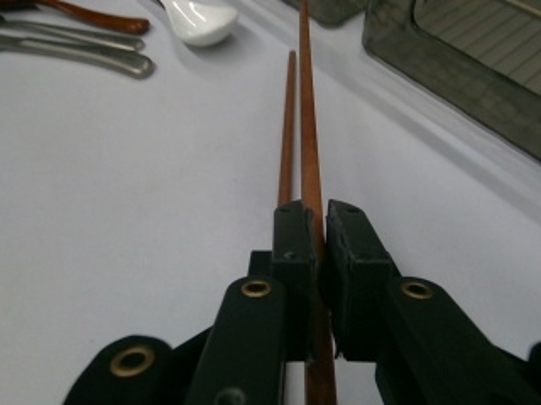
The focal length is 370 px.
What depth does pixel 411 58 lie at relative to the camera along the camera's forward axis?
0.205m

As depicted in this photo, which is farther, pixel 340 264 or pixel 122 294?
pixel 122 294

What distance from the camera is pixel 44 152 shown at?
0.707ft

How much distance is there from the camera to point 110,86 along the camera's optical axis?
24.1 centimetres

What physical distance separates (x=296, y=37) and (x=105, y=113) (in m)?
0.134

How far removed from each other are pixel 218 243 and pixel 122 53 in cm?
16.4

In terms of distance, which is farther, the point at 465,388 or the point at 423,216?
the point at 423,216

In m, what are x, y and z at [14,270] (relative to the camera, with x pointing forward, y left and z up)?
(0.176, 0.121, -0.032)

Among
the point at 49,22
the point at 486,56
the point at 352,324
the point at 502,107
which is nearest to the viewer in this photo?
the point at 352,324

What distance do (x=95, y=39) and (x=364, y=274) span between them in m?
0.275

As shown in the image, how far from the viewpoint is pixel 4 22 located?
291 millimetres

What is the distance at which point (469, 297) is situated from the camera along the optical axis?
14.6cm

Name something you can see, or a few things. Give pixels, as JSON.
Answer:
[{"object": "brown chopstick", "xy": [310, 127]}]

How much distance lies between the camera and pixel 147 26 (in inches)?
10.49

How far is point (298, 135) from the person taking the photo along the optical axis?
20.4cm

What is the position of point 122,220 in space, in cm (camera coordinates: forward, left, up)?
(18.4, 7.4, -0.9)

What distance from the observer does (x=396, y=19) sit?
19.8 centimetres

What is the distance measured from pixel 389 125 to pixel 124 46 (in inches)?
7.48
